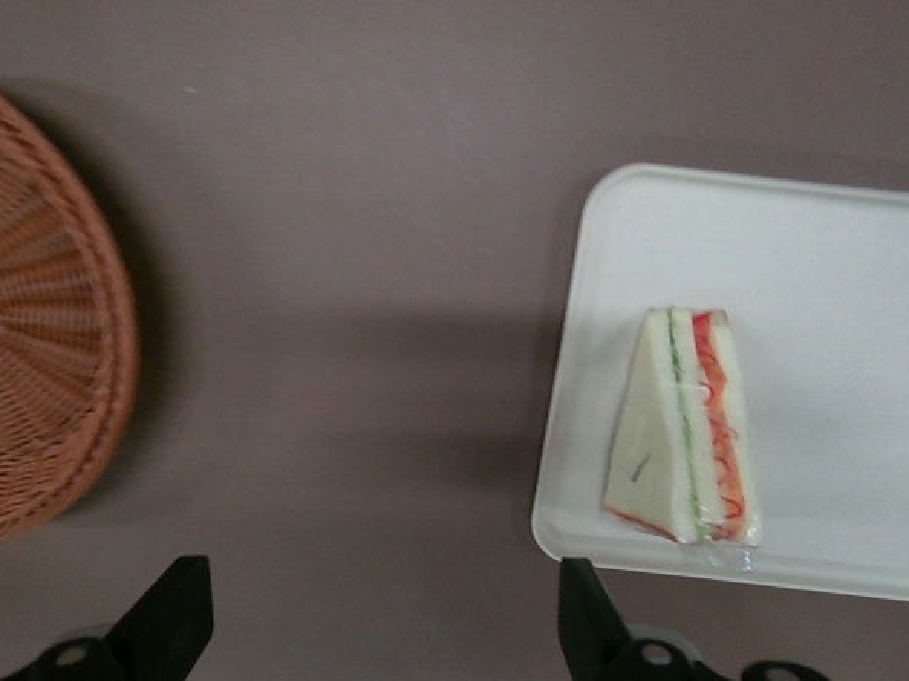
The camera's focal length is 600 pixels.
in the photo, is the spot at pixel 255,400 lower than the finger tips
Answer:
No.
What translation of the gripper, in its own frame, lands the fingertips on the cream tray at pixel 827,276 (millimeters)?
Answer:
255 mm to the right, then 79 mm up, then 214 mm forward.
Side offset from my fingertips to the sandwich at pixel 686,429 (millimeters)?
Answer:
150 mm to the right.
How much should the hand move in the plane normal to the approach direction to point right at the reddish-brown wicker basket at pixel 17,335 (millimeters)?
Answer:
250 mm to the left, then 42 mm up.
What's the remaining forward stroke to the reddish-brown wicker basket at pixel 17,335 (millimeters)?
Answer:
221 mm.
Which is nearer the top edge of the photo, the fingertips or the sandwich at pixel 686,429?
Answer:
The sandwich at pixel 686,429.
